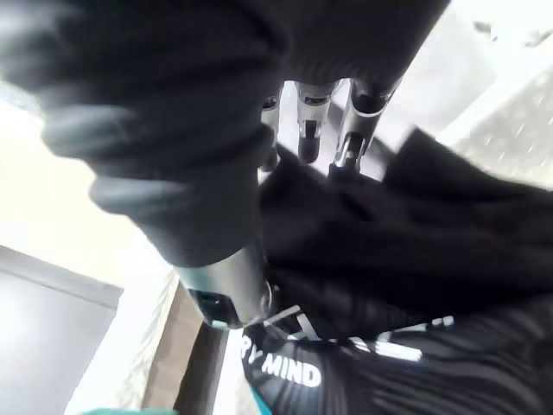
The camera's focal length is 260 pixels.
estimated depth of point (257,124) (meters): 0.06
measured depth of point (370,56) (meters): 0.07
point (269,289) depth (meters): 0.09
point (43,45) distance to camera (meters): 0.04
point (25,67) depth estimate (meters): 0.04
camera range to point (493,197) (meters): 0.13
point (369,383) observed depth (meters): 0.09
